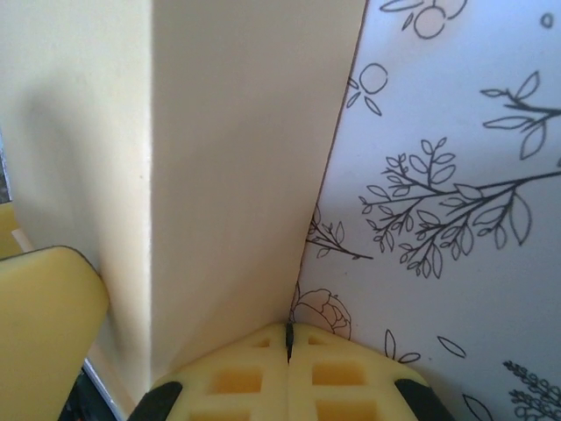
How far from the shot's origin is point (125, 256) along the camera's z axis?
0.206 feet

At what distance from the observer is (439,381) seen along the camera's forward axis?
0.066m

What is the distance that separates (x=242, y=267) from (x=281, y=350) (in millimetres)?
20

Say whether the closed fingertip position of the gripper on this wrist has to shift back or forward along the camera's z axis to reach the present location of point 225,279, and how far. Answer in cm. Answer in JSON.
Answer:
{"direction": "back", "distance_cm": 2.3}

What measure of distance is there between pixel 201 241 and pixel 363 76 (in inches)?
1.74

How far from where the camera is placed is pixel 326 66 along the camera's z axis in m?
0.063

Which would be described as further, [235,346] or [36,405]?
[235,346]

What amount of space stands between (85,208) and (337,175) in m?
0.055

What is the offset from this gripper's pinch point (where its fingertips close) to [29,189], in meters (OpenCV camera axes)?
(-0.085, -0.042, 0.018)

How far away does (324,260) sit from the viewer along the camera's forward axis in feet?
0.269

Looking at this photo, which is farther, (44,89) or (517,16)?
(44,89)

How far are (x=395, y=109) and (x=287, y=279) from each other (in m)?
0.047

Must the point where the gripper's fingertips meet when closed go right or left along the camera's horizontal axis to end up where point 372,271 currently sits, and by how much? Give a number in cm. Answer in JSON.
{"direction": "right", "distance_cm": 1.8}

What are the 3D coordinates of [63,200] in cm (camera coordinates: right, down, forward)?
(-5.5, -0.2, 8.5)

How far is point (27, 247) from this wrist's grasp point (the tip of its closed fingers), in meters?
0.114

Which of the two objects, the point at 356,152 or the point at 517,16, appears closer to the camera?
the point at 517,16

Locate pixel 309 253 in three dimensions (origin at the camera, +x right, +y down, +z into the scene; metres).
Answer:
(0.007, 0.011, 0.085)

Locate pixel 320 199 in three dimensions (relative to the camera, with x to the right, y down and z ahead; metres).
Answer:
(0.009, -0.002, 0.080)

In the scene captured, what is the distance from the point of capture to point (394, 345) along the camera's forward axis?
7.2 centimetres

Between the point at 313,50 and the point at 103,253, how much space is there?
0.189 feet

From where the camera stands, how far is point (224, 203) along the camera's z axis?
0.062 metres

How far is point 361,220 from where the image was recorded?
7.3cm

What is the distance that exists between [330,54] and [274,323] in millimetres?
66

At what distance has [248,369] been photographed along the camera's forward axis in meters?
0.070

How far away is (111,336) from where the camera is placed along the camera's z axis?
0.265ft
